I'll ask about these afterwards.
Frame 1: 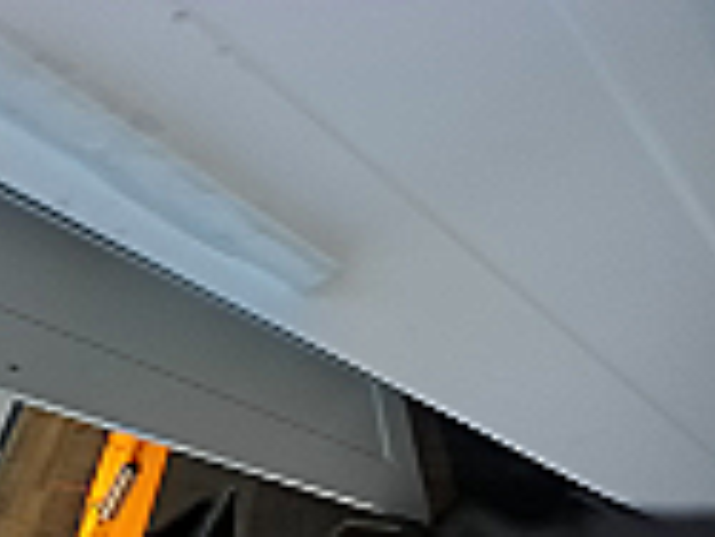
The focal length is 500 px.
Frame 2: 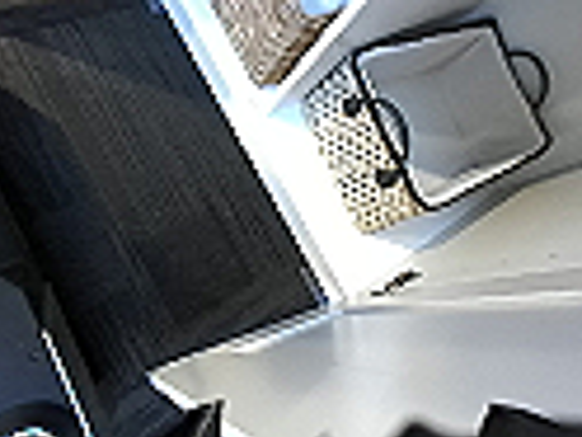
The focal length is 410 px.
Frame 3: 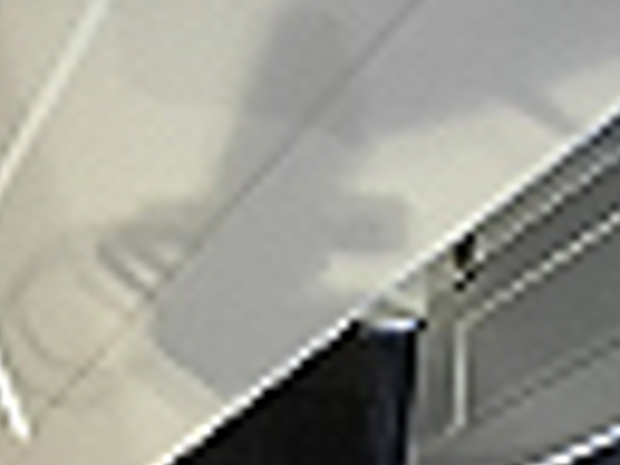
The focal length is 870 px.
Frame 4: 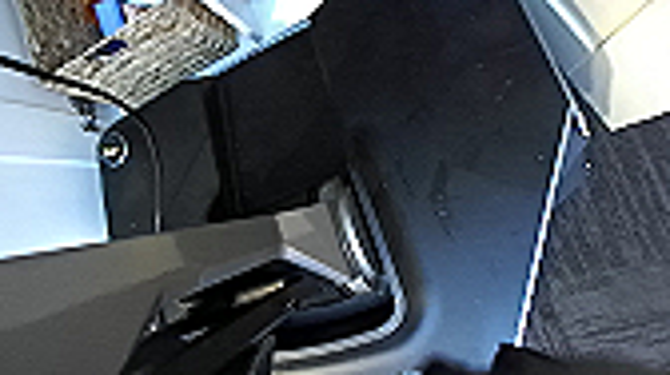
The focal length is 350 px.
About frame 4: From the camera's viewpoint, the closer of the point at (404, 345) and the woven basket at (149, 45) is the point at (404, 345).
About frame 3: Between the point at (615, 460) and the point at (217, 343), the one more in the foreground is the point at (217, 343).
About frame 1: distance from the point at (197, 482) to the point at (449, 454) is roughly 90 cm
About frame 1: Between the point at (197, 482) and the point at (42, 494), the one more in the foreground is the point at (197, 482).
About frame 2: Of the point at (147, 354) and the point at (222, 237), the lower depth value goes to the point at (147, 354).
